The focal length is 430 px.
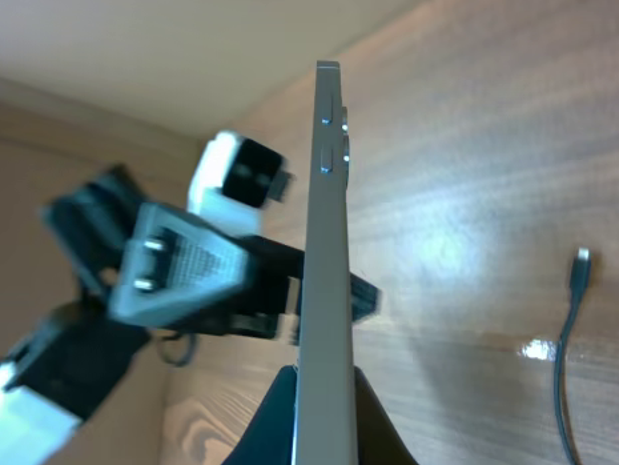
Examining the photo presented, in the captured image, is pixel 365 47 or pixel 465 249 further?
pixel 365 47

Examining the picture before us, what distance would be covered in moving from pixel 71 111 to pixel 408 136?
2.175ft

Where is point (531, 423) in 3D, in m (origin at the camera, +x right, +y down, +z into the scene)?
(0.173, 0.148, 0.330)

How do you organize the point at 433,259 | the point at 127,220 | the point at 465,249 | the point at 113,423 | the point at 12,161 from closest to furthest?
the point at 127,220
the point at 465,249
the point at 433,259
the point at 12,161
the point at 113,423

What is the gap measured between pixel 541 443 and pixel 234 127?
2.377ft

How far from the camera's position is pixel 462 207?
1.347 feet

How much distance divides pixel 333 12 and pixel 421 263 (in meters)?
0.340

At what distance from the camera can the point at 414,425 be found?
1.361 ft

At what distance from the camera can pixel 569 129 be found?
1.119 feet

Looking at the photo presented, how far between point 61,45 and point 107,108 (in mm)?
204

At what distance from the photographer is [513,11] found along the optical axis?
1.307ft

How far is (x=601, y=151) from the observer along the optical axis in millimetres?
320

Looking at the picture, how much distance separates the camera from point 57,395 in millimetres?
275

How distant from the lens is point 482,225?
0.391 m

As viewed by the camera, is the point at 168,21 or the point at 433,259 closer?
the point at 433,259

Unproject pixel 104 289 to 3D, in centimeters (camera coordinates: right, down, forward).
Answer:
(-13.8, 3.9, 29.6)

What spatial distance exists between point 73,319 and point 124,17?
0.468 meters

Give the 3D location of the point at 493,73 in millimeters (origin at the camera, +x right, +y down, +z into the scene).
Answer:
(177, -152, 406)

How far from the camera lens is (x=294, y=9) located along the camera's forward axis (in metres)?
0.545

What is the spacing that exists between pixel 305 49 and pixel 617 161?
44.9cm

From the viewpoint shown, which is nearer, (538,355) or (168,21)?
(538,355)

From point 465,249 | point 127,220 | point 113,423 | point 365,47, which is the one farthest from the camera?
point 113,423

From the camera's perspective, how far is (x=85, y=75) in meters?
0.729
